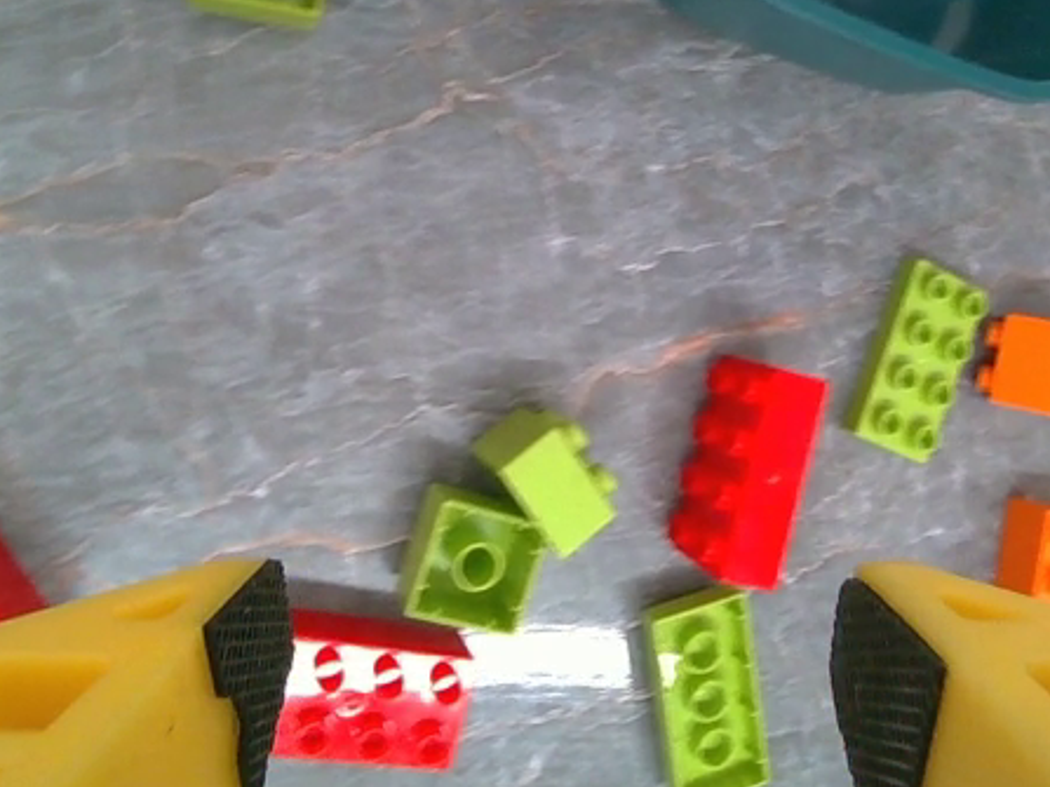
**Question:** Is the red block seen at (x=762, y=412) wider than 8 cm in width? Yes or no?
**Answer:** no

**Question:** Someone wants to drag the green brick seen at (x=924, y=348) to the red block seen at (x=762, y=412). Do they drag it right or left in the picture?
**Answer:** left

